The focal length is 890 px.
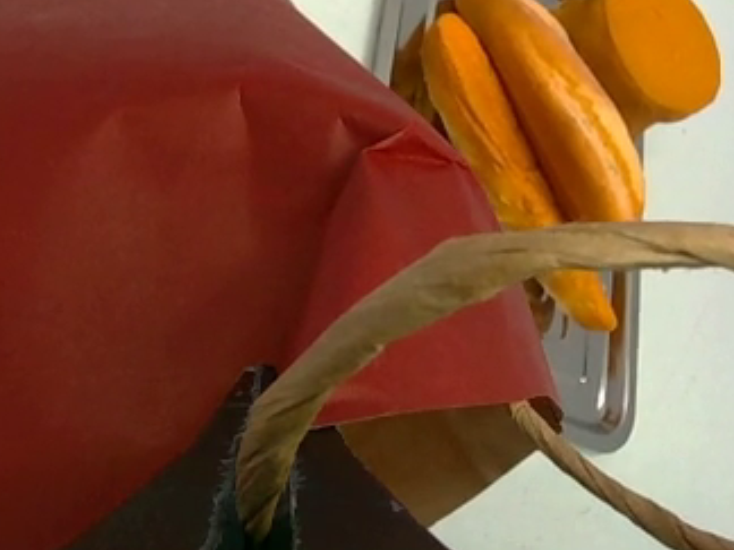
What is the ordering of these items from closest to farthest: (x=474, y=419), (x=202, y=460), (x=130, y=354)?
1. (x=202, y=460)
2. (x=474, y=419)
3. (x=130, y=354)

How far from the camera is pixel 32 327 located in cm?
15.1

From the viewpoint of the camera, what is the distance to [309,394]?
0.338 feet

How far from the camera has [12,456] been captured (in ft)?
0.47

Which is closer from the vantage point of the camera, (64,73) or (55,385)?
(55,385)

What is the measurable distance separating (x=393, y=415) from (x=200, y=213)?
6.0 centimetres

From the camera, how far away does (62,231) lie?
15.6cm

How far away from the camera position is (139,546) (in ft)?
0.27

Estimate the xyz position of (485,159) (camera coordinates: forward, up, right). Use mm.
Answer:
(526, 69, 70)

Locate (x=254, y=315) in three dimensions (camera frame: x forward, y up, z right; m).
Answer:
(0.152, -0.007, -0.019)

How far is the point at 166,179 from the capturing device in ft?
0.53

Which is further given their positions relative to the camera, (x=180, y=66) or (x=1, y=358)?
(x=180, y=66)

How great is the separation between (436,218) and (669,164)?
631mm

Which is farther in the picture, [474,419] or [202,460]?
[474,419]

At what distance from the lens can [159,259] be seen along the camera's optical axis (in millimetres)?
156

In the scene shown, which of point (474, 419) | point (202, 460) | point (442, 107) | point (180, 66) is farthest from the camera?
point (442, 107)

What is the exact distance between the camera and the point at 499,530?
83 millimetres

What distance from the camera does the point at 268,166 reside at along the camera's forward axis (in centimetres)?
16.1

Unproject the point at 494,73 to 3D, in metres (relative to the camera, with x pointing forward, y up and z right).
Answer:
(0.549, 0.126, 0.079)

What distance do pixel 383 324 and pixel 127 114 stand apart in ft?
0.28

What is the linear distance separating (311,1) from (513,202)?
0.17 metres

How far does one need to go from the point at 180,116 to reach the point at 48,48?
0.124 ft

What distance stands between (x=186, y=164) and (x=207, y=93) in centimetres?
1.5
